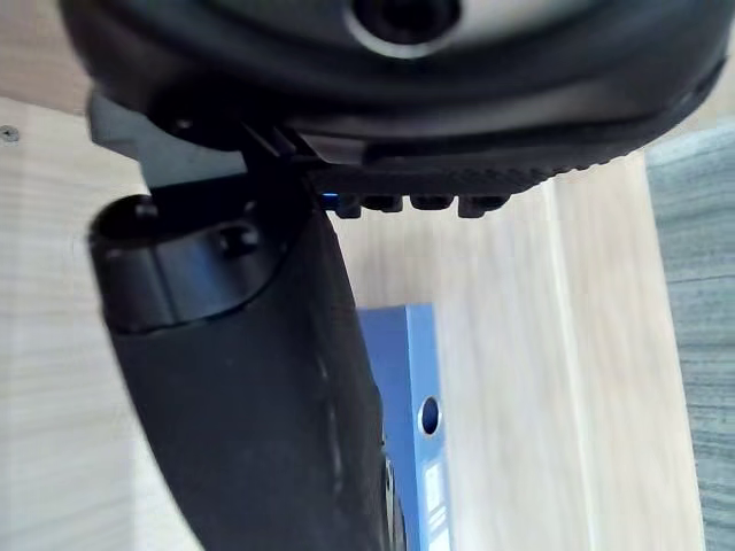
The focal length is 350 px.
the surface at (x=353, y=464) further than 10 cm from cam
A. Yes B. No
B
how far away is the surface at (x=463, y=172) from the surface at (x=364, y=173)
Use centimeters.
1.8 cm.
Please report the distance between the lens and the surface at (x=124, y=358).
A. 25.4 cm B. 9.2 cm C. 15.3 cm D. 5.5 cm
D
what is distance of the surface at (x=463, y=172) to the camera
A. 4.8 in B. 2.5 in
B
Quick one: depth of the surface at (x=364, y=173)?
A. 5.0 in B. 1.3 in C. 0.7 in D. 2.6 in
D
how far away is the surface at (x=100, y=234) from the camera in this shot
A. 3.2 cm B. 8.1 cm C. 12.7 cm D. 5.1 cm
D
